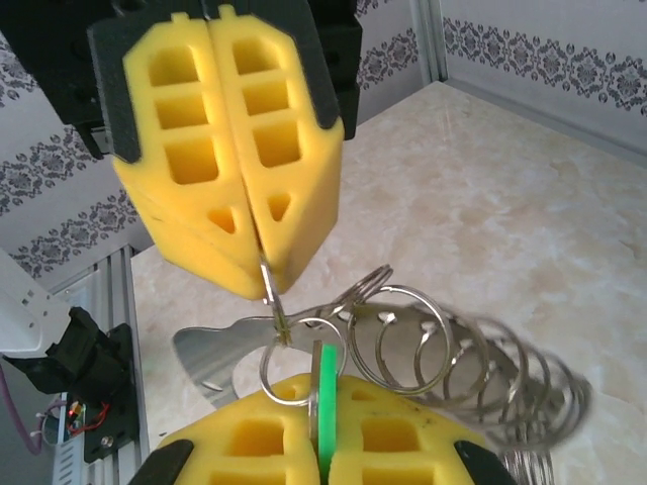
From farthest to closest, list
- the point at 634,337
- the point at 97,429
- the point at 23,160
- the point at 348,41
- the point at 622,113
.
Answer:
1. the point at 23,160
2. the point at 622,113
3. the point at 97,429
4. the point at 634,337
5. the point at 348,41

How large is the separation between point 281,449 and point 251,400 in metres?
0.011

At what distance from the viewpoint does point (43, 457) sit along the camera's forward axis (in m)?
0.514

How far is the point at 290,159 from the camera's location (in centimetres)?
9.6

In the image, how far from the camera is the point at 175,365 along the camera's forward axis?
0.541 meters

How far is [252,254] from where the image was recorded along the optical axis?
0.082 meters

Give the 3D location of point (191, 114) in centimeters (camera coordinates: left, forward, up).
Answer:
(3.0, 9.1, 3.0)

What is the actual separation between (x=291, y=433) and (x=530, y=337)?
41.1 centimetres

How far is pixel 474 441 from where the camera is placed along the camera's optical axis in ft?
0.208

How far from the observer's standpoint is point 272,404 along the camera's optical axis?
76mm

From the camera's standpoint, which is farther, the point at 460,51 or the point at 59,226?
the point at 460,51

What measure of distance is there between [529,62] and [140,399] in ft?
2.521

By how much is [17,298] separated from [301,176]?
433mm

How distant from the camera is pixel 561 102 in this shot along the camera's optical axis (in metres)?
0.616

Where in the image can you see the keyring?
(404, 338)

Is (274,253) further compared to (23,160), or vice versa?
(23,160)

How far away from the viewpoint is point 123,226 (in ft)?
2.510

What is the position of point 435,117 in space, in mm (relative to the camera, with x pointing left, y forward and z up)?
(-204, 727, 237)
